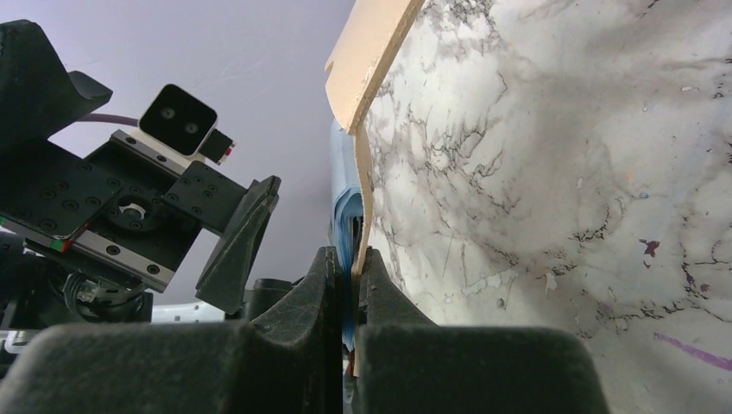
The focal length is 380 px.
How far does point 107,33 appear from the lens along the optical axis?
1.770 feet

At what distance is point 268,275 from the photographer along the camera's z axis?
74.5 cm

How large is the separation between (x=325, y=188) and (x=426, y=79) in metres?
0.41

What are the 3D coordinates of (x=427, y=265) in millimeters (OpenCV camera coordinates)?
(45, 43, 285)

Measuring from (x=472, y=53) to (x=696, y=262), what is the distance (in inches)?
7.26

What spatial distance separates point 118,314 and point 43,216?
0.348ft

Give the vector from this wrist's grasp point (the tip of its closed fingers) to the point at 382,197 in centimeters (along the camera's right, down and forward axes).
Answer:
(2.1, -3.1, 26.3)

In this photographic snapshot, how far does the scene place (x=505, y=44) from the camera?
0.690ft

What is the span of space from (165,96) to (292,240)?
1.592 feet

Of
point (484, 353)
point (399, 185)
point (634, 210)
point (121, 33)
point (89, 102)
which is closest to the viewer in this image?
point (484, 353)

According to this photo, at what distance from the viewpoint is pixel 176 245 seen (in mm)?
217

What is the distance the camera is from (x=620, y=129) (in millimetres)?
135

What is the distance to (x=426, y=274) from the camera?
0.28 meters

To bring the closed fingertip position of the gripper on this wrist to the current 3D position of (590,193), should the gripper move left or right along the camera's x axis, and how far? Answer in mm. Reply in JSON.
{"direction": "right", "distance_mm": 92}

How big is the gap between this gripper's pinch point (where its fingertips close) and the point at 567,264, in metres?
0.09

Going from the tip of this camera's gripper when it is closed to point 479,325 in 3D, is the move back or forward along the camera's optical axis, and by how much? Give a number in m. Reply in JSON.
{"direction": "forward", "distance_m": 0.059}

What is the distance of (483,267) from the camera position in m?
0.21

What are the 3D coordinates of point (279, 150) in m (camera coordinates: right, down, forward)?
(-0.155, -0.103, 0.654)

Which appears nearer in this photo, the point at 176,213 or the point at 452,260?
the point at 176,213

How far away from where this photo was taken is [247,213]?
15.8 cm

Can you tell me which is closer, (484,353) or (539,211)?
(484,353)

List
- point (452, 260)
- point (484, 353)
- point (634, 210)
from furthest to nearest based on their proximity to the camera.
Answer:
point (452, 260) > point (634, 210) > point (484, 353)

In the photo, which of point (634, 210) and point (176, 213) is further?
point (176, 213)

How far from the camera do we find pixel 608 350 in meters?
0.13

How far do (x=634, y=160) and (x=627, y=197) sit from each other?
13 mm

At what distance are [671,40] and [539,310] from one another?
112 millimetres

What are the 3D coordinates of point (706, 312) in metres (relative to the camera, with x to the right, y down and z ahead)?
(0.095, 0.029, 0.103)
